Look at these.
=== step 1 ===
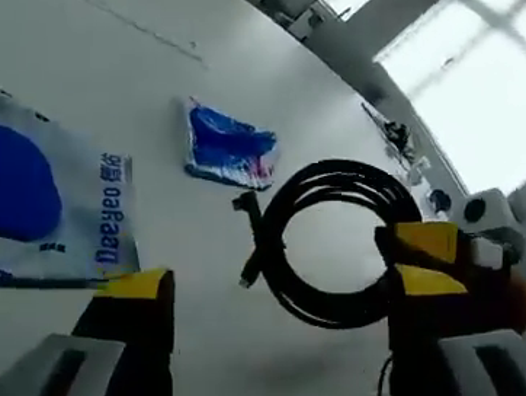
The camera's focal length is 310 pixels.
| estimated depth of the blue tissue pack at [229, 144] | 0.35 m |
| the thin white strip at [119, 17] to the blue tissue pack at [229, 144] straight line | 0.24 m |
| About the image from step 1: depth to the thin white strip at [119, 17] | 0.34 m |
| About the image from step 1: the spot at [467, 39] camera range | 1.92 m |
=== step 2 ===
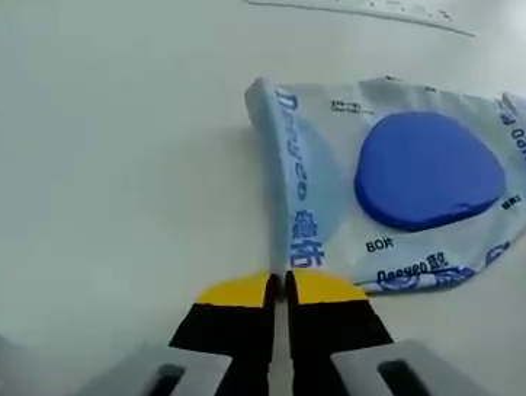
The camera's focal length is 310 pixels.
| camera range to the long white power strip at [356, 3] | 0.26 m |
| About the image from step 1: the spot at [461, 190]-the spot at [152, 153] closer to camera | the spot at [152, 153] |
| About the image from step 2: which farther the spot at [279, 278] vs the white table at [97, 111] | the white table at [97, 111] |
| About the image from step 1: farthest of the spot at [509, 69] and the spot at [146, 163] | the spot at [509, 69] |
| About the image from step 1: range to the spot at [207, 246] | 0.27 m |
